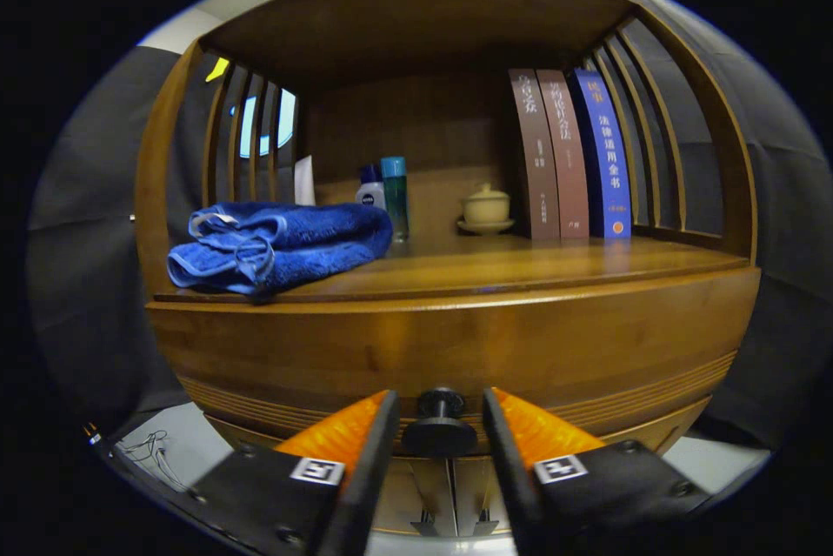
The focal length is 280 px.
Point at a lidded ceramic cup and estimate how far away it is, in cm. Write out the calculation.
Position in the image: (486, 209)
Edges: (463, 208), (509, 208)
Size in pixels = 509 - 463 = 46 px
Actual size: about 6.6 cm
Depth = focal length * actual size / size in pixels = 280 * 6.6 / 46 = 40.2 cm
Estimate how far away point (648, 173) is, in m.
0.264
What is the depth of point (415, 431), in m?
0.109
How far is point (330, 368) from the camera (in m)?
0.142
